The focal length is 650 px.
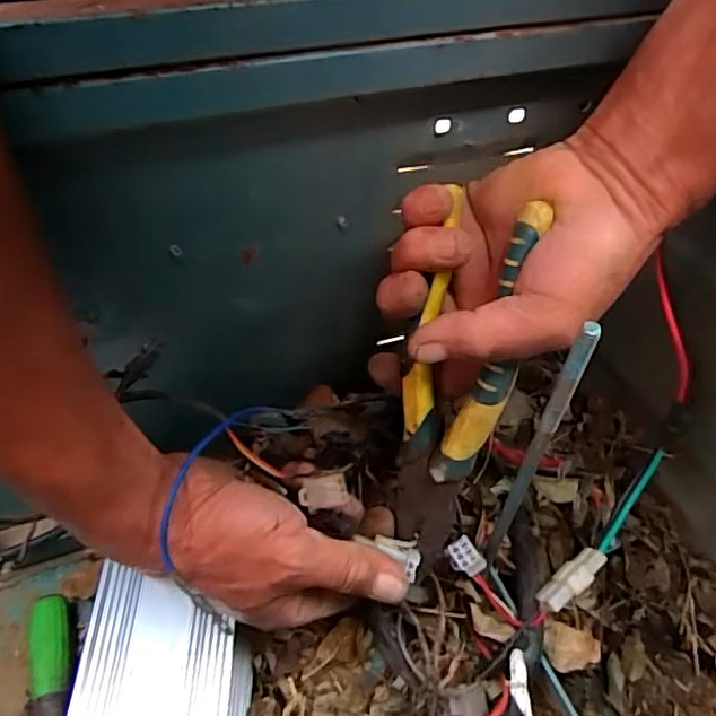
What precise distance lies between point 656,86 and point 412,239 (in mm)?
116

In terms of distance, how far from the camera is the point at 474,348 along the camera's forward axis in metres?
0.281

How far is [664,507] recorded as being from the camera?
1.476 ft

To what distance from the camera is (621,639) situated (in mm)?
407

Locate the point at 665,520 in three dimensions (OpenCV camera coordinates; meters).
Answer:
(0.209, 0.110, 0.445)

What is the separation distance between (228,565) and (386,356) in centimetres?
12.2

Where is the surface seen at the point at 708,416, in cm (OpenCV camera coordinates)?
(21.0, 3.5, 39.1)

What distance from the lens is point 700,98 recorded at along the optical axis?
25.3 centimetres

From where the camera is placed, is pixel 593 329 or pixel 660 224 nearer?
pixel 593 329

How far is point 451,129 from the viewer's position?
340 millimetres

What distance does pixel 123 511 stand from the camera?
258 mm

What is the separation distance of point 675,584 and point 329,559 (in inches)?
9.84

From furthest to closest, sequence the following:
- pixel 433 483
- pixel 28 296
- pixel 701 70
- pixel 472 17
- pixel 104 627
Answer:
pixel 104 627, pixel 433 483, pixel 472 17, pixel 701 70, pixel 28 296

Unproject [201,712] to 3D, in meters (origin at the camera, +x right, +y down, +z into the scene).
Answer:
(-0.078, 0.176, 0.325)

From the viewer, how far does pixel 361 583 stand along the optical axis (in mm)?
305

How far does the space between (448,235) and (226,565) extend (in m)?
0.172

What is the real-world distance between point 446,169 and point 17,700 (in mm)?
384

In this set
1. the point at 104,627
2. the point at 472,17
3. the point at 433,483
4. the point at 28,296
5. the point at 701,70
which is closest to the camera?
the point at 28,296

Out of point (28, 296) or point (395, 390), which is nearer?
point (28, 296)

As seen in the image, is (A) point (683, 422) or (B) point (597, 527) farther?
(B) point (597, 527)

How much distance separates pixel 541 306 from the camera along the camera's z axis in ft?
0.874

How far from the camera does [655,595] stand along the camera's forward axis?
41.6 centimetres

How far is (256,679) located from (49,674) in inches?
4.60
